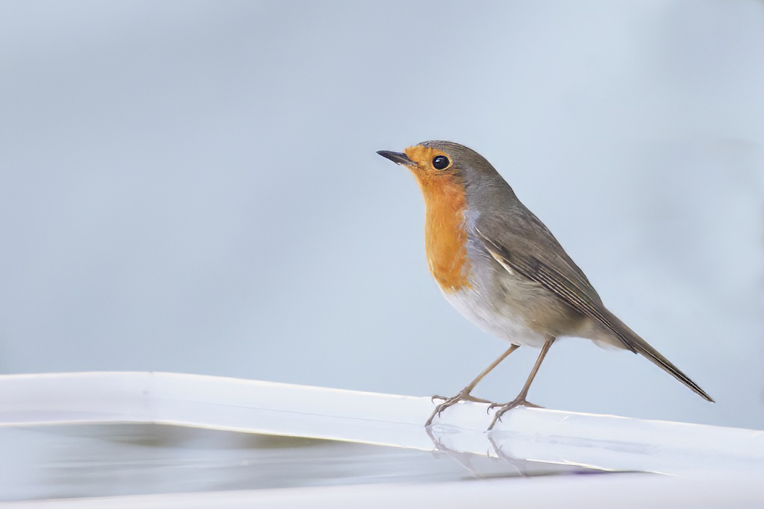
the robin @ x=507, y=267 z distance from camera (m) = 0.476
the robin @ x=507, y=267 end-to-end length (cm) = 13.0
